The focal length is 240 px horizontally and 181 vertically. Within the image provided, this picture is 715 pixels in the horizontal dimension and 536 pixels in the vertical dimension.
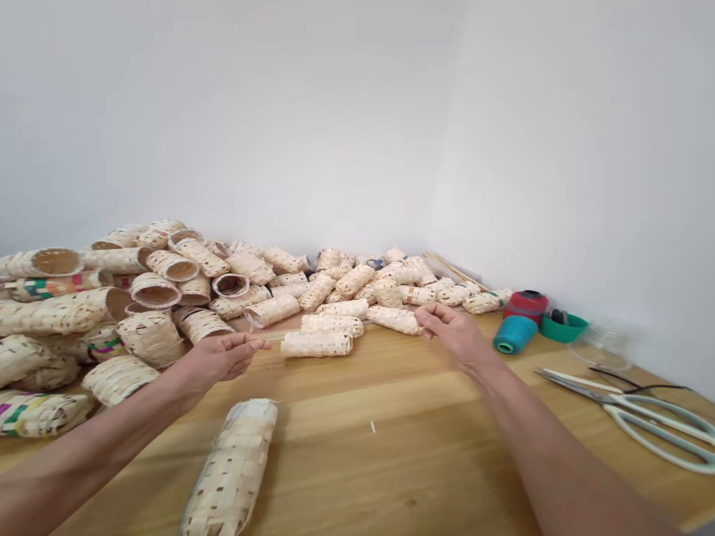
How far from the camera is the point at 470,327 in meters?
0.30

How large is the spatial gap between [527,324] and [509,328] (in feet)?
0.11

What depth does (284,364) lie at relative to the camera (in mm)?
390

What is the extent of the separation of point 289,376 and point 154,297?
33.4 centimetres

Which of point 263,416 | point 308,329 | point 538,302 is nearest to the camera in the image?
point 263,416

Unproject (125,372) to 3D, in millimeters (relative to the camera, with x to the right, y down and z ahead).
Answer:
(-308, 184, 311)

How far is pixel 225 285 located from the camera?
1.888 feet

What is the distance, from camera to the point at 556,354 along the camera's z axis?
1.370ft

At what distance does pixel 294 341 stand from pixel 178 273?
0.32 m

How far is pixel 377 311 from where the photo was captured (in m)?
0.49

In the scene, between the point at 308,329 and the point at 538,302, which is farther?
the point at 538,302

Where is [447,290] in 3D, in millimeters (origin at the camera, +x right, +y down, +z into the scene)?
(219, 72, 593)

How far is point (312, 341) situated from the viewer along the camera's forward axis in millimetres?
391

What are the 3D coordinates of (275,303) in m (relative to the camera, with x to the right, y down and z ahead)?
(-0.174, 0.101, 0.504)

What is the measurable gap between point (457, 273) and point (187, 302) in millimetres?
694

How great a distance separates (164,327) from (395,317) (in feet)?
1.26

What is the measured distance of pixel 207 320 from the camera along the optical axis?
1.396 ft

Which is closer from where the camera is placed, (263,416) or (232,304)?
(263,416)

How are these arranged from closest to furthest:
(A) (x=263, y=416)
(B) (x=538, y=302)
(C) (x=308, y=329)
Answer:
(A) (x=263, y=416) < (C) (x=308, y=329) < (B) (x=538, y=302)

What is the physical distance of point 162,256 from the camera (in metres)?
0.46

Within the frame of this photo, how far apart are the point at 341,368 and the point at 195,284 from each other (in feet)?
1.18

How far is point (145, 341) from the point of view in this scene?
1.159 feet
